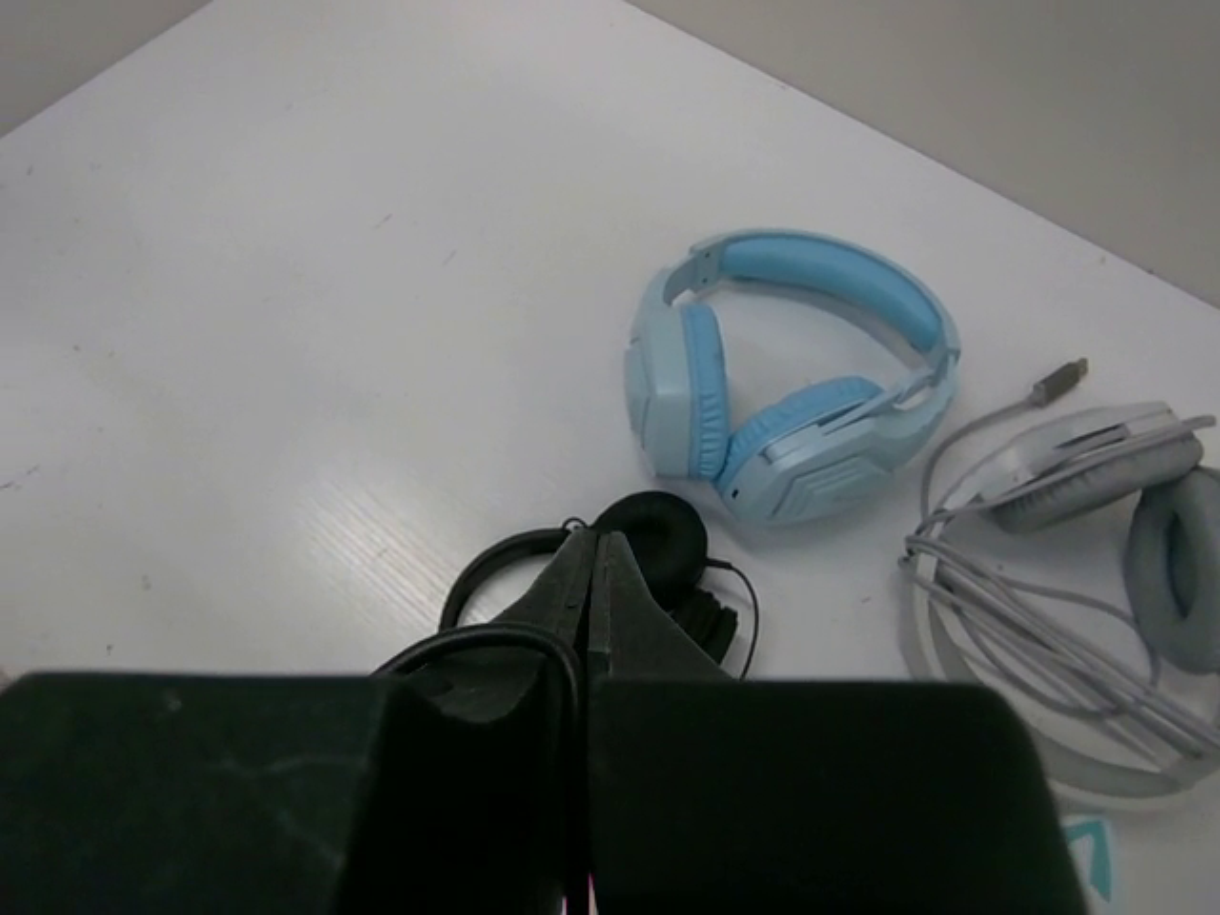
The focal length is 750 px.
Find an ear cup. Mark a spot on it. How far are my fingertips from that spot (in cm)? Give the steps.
Where the fingertips would meet: pixel (597, 548), depth ≈ 14.9 cm
Ear cup: pixel (1171, 563), depth ≈ 43.3 cm
Ahead = object depth - fingertip depth = 43.3 - 14.9 = 28.4 cm
Right of the fingertips ≈ 32.4 cm
Down from the fingertips ≈ 4.6 cm
Total distance = sqrt(ahead^2 + right^2 + down^2) = sqrt(28.4^2 + 32.4^2 + 4.6^2) = 43.3 cm
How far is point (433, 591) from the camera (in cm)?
45.0
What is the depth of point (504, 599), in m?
0.447
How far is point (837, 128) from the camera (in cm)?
61.6
